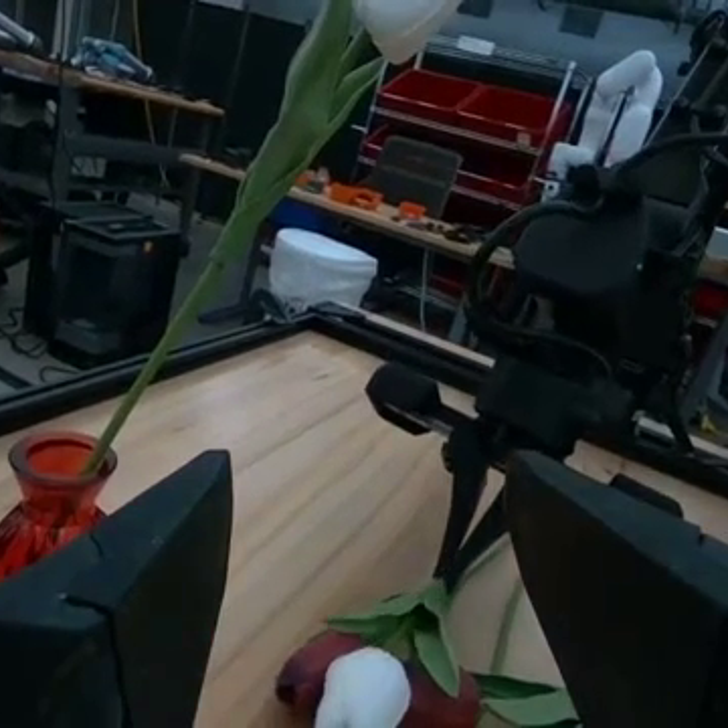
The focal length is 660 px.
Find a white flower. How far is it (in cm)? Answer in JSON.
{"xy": [367, 686], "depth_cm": 27.3}
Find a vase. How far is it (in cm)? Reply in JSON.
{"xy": [57, 514], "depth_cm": 23.3}
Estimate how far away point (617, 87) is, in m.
2.335
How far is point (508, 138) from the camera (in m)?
3.531
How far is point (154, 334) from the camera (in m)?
2.804
